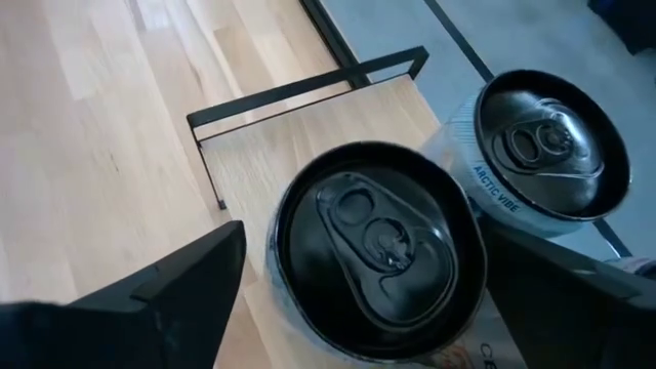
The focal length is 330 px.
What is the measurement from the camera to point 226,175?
0.243m

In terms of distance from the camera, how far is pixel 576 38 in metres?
1.895

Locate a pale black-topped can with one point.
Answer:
[374,251]

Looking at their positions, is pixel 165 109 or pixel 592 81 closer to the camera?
pixel 165 109

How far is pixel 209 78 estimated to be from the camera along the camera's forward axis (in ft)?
1.441

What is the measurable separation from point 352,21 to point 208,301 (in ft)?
5.821

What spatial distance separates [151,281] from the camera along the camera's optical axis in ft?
0.214

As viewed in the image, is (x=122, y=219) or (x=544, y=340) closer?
(x=544, y=340)

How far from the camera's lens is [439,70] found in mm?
1633

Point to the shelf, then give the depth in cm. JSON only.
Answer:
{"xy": [297, 144], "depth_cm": 26.3}

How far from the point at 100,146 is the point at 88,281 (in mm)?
151

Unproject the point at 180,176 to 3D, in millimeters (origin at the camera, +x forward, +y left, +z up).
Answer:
(384, 167, 8)

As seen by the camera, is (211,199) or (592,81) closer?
(211,199)

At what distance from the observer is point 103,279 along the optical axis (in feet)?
1.085

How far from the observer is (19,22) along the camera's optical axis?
1.373 feet

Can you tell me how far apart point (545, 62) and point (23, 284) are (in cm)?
220.4

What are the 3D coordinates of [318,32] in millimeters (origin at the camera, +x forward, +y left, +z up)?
(503, 11, 228)

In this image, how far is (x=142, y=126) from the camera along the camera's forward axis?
39.7 centimetres

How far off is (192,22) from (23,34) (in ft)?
0.658
